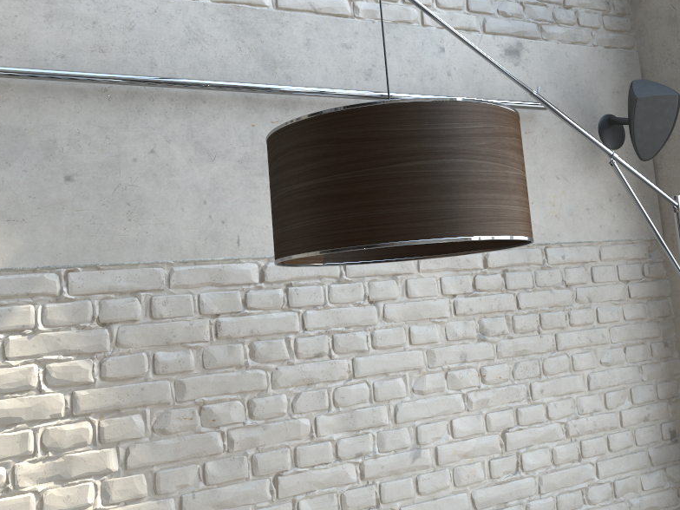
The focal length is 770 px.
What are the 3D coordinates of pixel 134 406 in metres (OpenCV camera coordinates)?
(-0.55, 0.40, 2.09)

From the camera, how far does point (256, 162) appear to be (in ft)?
7.56

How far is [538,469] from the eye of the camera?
2670mm

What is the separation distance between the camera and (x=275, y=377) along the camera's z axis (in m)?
2.27

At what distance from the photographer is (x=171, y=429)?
212 cm

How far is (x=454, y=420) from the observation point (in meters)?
2.53

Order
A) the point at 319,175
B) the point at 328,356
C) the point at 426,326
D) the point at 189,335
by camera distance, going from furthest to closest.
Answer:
the point at 426,326 → the point at 328,356 → the point at 189,335 → the point at 319,175

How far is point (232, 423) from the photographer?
2.21 m

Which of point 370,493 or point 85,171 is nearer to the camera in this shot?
point 85,171

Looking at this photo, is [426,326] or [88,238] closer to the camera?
[88,238]

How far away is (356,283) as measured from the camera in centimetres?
242

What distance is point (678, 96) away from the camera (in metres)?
2.68

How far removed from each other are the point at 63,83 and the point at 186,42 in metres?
0.37

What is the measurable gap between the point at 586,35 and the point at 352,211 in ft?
6.57

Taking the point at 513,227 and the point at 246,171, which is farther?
the point at 246,171

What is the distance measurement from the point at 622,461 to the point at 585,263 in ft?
2.40

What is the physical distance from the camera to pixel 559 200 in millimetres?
2828

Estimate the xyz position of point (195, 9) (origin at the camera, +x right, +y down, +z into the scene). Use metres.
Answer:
(-0.43, -0.74, 2.26)

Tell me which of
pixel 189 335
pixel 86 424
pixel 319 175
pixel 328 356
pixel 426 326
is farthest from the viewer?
pixel 426 326

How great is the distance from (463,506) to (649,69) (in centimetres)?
187

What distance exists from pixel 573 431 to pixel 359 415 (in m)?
0.86

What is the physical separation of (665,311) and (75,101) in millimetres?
2298

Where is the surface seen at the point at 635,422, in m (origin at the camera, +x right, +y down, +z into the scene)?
(1.10, 0.62, 2.88)
